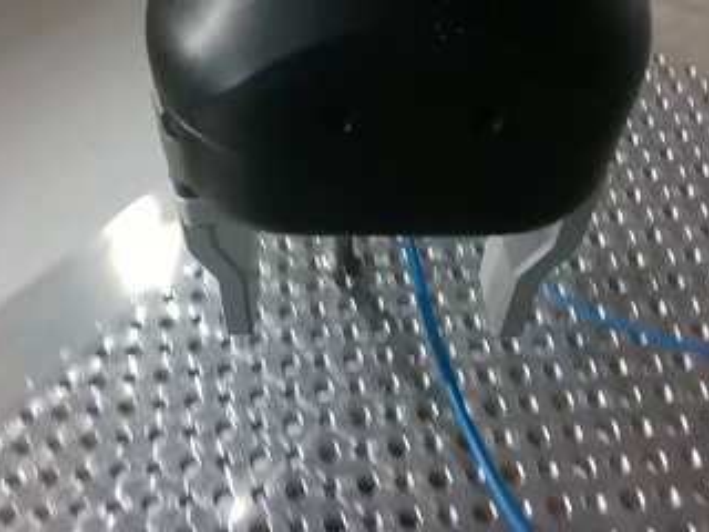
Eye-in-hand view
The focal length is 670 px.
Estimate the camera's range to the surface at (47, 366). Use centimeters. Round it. Roughly 30 centimeters from the viewpoint.
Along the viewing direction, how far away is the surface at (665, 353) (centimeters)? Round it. It's 30 centimeters away.
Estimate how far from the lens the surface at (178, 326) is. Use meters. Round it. I'd estimate 0.31 meters.
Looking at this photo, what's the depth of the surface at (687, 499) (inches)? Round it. Close to 10 inches.
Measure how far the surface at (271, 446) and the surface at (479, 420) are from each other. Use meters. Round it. About 0.09 meters, straight-line.
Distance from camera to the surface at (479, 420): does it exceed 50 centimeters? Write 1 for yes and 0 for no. 0
